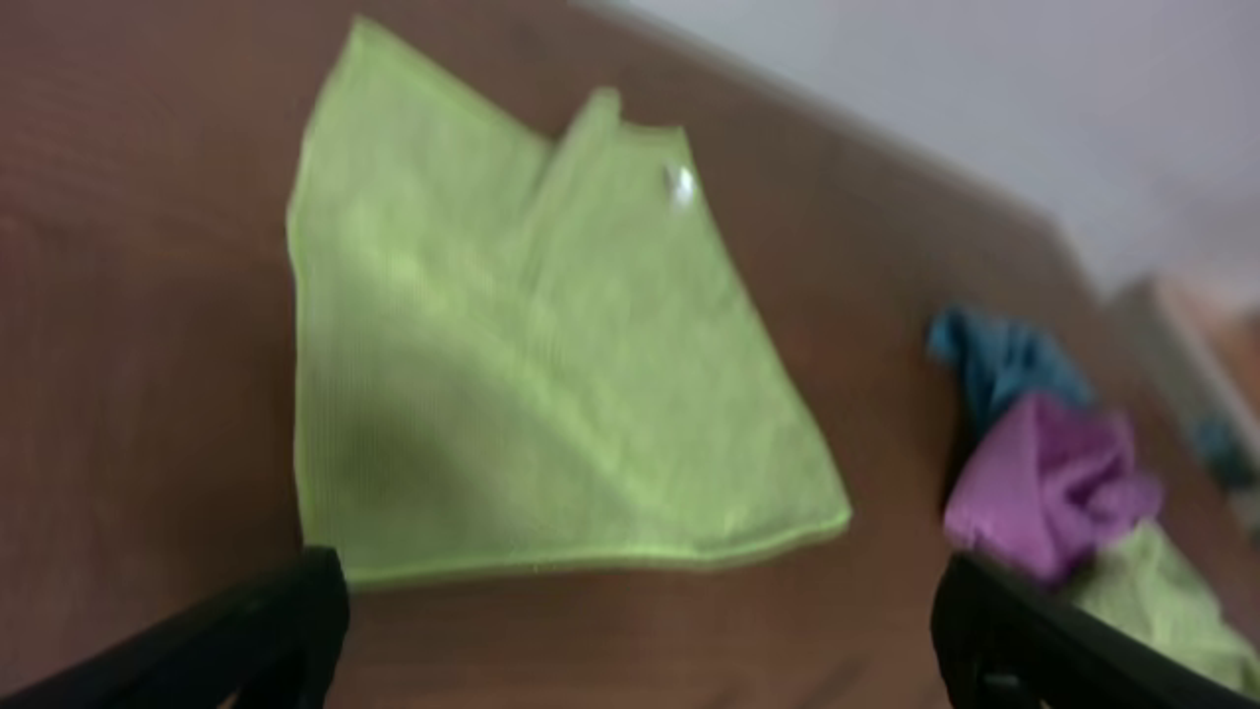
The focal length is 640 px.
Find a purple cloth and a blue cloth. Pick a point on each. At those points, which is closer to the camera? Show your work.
Purple cloth: pixel (1052, 495), depth ~ 45.4 cm
Blue cloth: pixel (987, 337), depth ~ 56.1 cm
Compare the depths: 45.4 < 56.1
Answer: purple cloth
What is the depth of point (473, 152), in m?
0.374
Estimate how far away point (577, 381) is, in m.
0.330
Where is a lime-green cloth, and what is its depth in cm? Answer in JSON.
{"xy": [554, 416], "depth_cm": 31.1}
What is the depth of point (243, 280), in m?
0.264
